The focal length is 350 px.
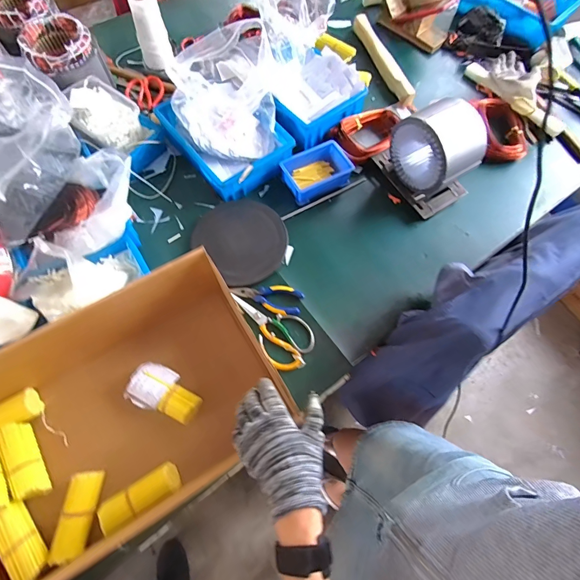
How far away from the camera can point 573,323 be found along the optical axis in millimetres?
1601

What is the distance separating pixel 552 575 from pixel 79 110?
938mm

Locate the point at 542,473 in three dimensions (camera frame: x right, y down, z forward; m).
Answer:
(0.963, 0.698, 1.335)

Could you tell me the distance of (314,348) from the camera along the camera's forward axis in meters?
0.666

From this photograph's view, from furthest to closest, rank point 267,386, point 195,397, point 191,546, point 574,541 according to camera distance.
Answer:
point 191,546, point 195,397, point 267,386, point 574,541

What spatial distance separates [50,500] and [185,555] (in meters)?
0.776

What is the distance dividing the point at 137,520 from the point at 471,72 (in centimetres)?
125.8

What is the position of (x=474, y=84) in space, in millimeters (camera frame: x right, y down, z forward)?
(500, -559, 943)

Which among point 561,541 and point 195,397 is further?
point 195,397

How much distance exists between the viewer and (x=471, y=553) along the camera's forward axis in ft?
0.843

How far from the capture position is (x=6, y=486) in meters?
0.543

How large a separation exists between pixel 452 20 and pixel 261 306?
1053 mm

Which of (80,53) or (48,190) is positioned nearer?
(48,190)

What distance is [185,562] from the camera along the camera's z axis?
1124 mm

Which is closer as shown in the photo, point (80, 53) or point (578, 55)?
point (80, 53)

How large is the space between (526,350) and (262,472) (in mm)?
1468

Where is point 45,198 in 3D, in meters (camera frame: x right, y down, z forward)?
(-0.430, -0.161, 0.615)

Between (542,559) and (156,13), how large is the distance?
112.2 cm

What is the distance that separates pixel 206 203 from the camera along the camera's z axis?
0.783 metres

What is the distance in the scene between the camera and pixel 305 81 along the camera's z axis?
85.3 cm

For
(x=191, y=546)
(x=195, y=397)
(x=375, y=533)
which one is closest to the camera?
(x=375, y=533)

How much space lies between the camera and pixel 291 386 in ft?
2.127

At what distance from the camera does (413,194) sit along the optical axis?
770 mm
